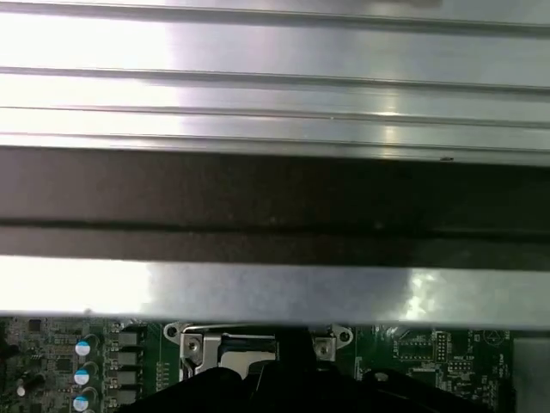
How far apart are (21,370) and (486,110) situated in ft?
1.045

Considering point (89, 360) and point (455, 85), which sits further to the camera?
point (455, 85)

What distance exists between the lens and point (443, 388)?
18.8cm

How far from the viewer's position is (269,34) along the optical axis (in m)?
0.211

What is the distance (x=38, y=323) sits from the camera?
0.184m

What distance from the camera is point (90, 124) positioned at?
0.704 feet

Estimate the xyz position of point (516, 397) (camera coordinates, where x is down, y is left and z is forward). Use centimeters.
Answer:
(10.4, -13.5, 18.7)

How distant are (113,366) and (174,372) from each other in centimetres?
3.3

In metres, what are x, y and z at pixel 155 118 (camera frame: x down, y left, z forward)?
(-0.058, 0.075, 0.217)

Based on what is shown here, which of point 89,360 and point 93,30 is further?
point 93,30

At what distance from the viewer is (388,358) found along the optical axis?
18.8 centimetres

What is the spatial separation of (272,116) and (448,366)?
0.590ft

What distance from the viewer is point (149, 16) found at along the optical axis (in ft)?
0.685

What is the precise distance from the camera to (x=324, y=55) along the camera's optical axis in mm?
213

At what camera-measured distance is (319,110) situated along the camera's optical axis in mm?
219

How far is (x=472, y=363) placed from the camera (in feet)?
0.619

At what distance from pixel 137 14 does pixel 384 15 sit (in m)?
0.154

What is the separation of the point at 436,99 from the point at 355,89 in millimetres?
54

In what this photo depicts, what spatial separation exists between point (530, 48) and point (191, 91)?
0.718 feet

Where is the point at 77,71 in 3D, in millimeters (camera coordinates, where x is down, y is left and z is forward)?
(-86, 122, 210)

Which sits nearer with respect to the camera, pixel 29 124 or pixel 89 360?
pixel 89 360
